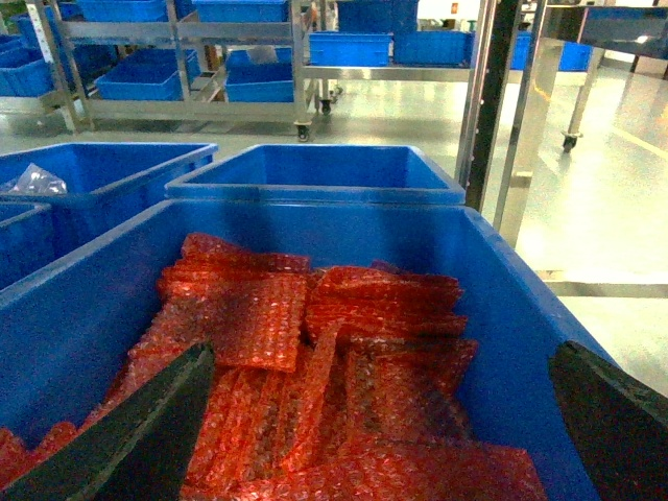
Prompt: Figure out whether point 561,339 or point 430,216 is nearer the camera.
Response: Point 561,339

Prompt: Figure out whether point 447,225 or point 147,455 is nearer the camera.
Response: Point 147,455

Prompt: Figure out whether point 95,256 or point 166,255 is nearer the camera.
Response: Point 95,256

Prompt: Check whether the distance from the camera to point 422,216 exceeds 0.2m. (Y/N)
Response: Y

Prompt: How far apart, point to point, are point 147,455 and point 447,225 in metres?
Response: About 0.430m

